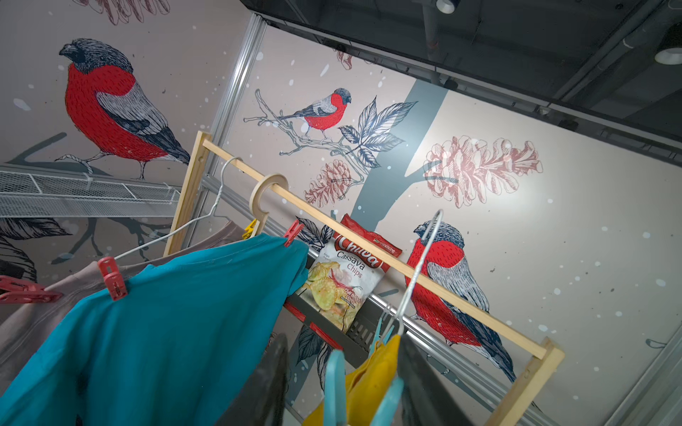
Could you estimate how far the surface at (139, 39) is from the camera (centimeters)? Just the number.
56.5
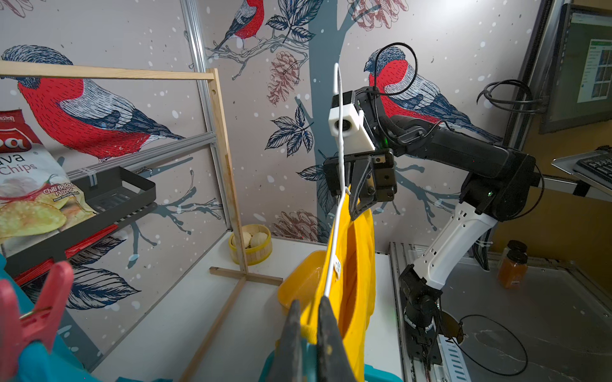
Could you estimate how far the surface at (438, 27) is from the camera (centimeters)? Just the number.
59.0
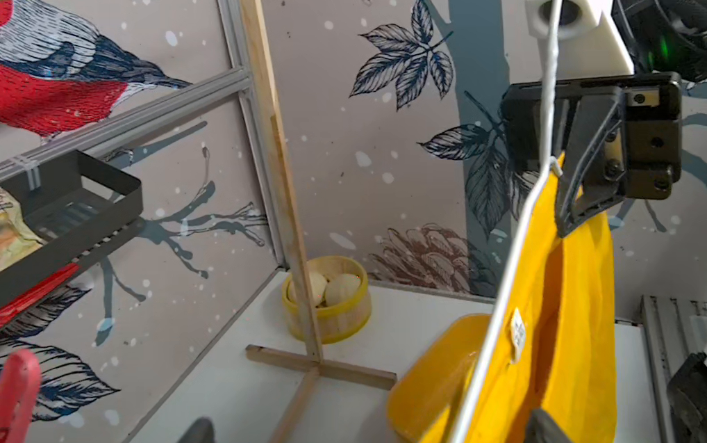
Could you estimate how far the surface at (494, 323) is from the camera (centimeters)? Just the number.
16.3
